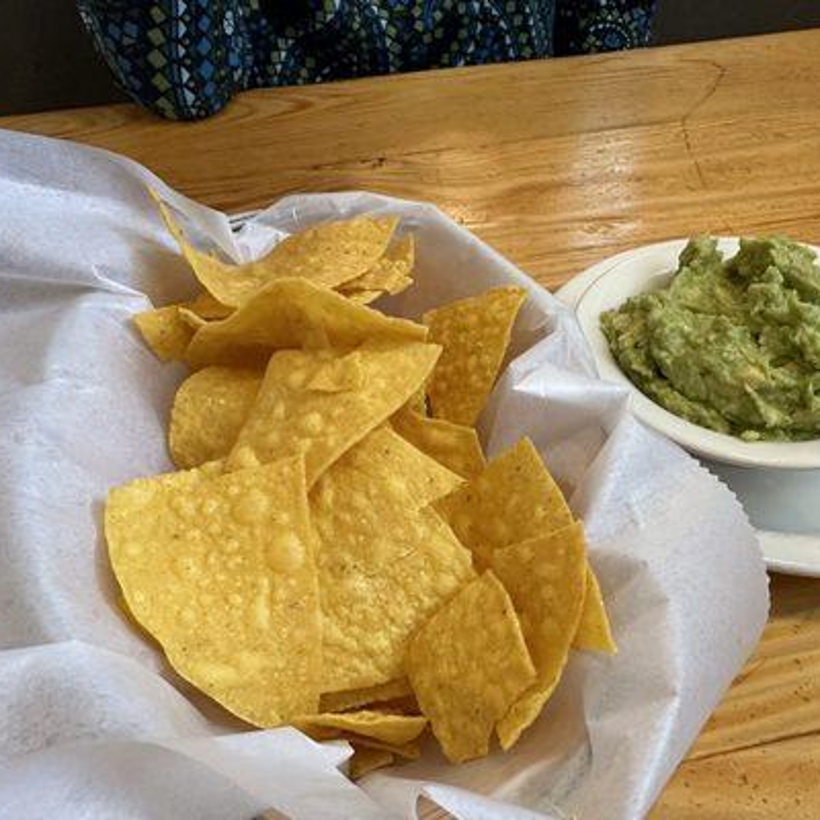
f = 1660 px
<question>For my depth test, please say which of the yellow tortilla chip located at x=226, y=583 and the bowl of guacamole located at x=765, y=351 is the farther object. Reply in plain English.</question>
<answer>The bowl of guacamole is the farther one.</answer>
<question>Sanity check: how long is the yellow tortilla chip located at x=226, y=583 really? Reply in plain English.</question>
<answer>7.4 centimetres, roughly.</answer>
